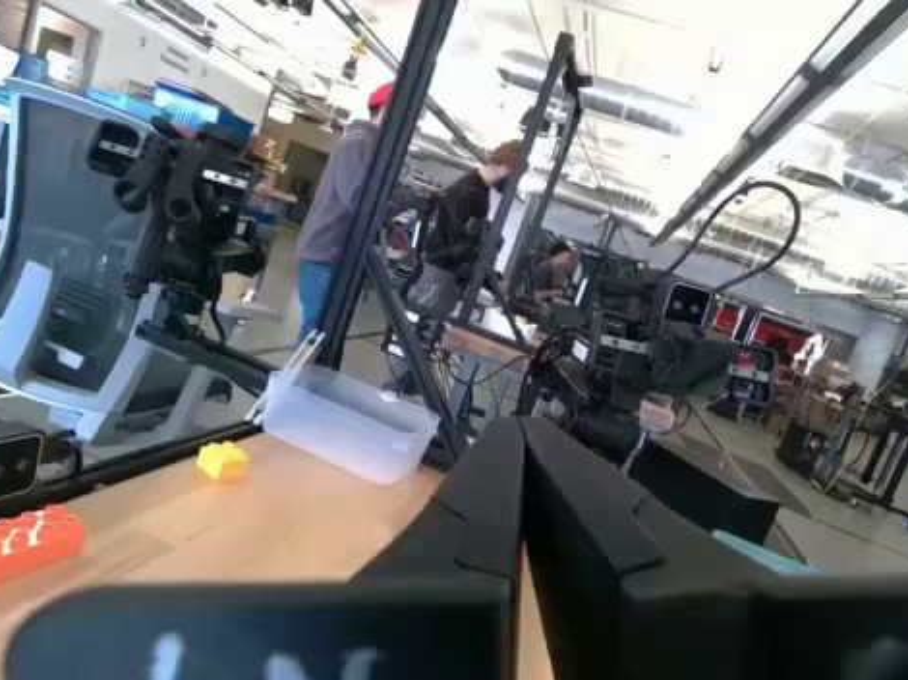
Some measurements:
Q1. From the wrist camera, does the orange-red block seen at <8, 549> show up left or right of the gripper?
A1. left

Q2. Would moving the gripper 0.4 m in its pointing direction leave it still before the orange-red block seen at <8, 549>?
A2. No

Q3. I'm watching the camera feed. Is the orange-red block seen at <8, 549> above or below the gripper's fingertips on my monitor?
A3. Below

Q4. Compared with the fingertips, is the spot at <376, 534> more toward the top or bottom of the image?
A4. Bottom

